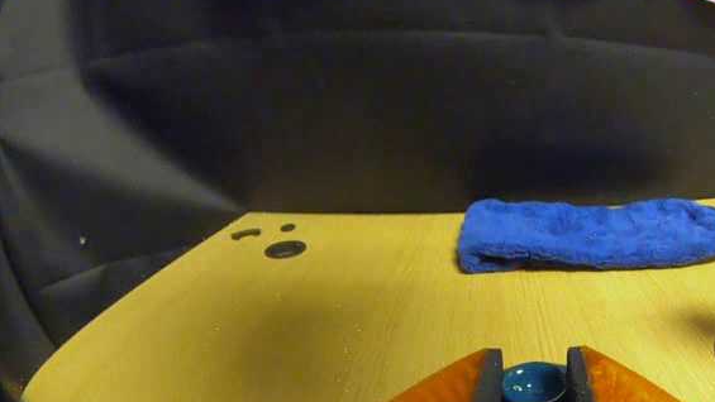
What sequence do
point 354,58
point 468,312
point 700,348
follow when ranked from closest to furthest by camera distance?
point 700,348
point 468,312
point 354,58

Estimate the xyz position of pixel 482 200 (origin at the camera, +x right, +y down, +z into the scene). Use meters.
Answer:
(0.163, 0.000, 0.511)

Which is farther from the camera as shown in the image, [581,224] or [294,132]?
[294,132]

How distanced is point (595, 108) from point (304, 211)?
462 millimetres

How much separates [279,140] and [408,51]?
0.232m

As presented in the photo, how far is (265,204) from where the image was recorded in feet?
2.179

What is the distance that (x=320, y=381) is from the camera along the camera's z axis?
280 millimetres

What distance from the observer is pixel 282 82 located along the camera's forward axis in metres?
0.510

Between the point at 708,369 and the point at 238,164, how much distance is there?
63.1 cm

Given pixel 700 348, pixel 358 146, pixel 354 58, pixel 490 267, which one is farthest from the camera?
pixel 358 146

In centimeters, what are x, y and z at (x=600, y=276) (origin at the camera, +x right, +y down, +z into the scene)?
(23.0, 9.1, 33.8)

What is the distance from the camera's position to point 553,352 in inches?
10.08

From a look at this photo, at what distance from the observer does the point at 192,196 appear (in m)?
0.669

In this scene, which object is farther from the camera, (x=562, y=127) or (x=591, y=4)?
(x=562, y=127)

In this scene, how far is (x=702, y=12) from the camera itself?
0.974 feet

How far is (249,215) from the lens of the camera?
68.2 cm

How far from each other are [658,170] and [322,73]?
0.469 meters

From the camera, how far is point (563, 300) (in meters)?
0.317

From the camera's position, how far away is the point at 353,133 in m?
0.529

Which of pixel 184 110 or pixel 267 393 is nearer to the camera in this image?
pixel 267 393

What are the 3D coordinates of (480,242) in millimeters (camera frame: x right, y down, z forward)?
(126, 50, 407)

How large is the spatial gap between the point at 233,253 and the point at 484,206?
0.351m

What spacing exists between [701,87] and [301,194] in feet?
1.945
